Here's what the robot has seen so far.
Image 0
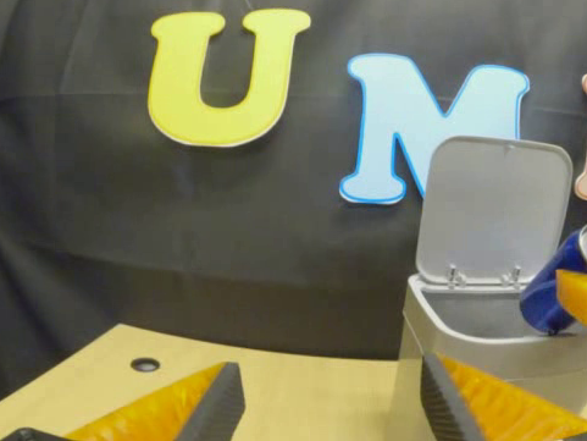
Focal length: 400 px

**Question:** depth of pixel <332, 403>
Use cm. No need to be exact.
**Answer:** That's 64 cm.

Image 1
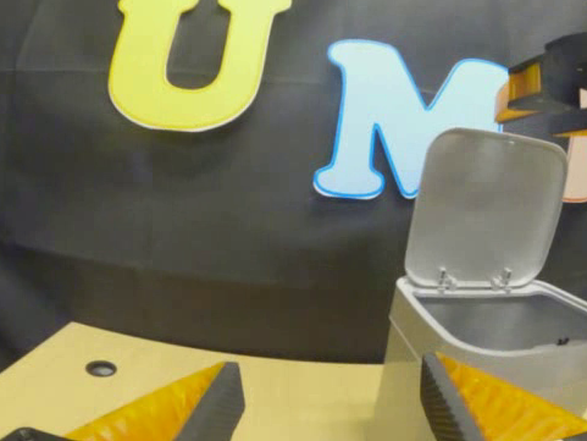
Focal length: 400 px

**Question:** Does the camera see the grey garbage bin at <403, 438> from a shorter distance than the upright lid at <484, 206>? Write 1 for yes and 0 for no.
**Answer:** 1

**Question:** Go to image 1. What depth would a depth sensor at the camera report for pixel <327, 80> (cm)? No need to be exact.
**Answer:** Roughly 68 cm from the viewpoint.

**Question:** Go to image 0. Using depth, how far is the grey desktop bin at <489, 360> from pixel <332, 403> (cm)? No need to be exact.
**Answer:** 43 cm or so.

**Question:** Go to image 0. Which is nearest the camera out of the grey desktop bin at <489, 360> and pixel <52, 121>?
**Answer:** That's the grey desktop bin at <489, 360>.

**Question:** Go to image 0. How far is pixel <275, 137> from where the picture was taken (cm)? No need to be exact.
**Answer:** Close to 76 cm.

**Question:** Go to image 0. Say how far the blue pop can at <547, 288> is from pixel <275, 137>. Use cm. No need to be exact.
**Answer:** They're about 60 cm apart.

